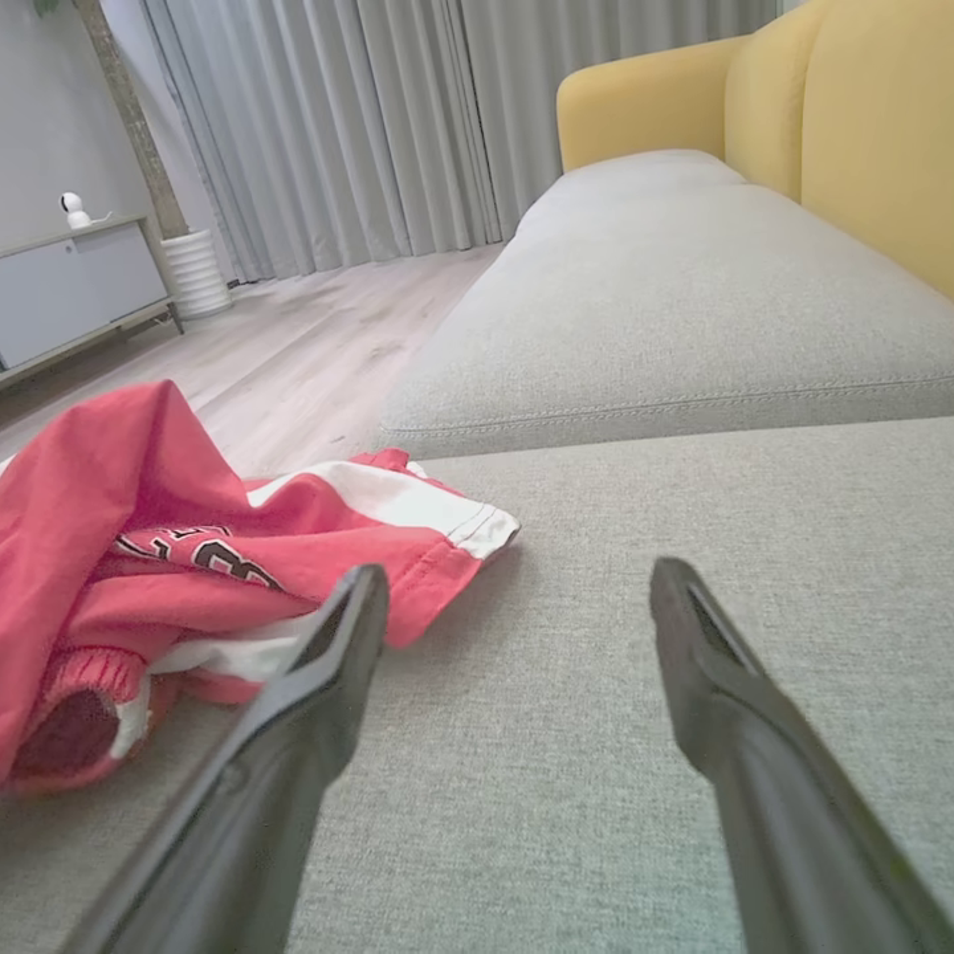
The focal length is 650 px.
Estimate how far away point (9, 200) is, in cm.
237.8
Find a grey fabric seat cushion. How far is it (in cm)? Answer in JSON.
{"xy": [676, 309], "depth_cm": 59.6}
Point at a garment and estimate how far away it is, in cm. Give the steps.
Position in the image: (117, 581)
Endpoints: (70, 409), (203, 695)
Size in the image = √((203 - 70)² + (695 - 409)²) = 315 px
Physical size ≈ 10.6 cm
Distance = focal length · physical size / size in the image = 650 · 10.6 / 315 = 21.9 cm
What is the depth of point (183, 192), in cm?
328.0
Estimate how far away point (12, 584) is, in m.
0.194
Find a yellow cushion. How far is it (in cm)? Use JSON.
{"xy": [789, 37], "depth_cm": 133.6}
